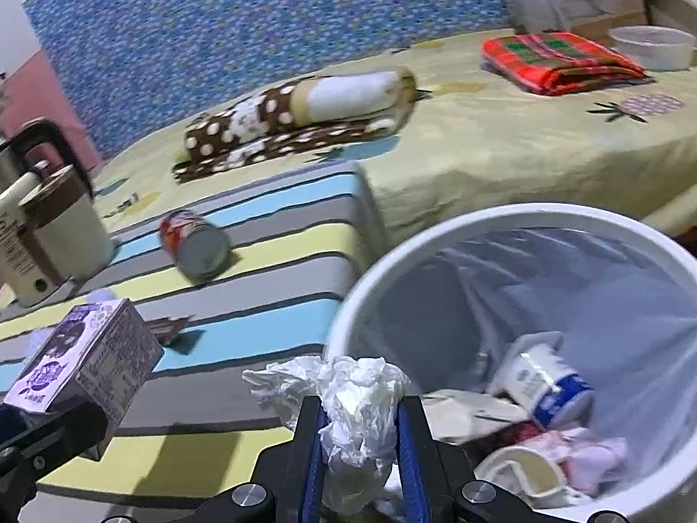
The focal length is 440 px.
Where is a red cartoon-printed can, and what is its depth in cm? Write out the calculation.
Position in the image: (198, 247)
Opposite edges: (174, 262), (212, 224)
Apparent size = √((212 − 174)² + (262 − 224)²) = 54 px
Physical size ≈ 4.6 cm
Distance from the camera = focal length × physical size / apparent size = 440 × 4.6 / 54 = 37.5 cm
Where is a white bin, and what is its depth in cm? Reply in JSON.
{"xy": [654, 333], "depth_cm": 23.5}
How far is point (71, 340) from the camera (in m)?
0.174
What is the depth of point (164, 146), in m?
1.220
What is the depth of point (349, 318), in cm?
27.0
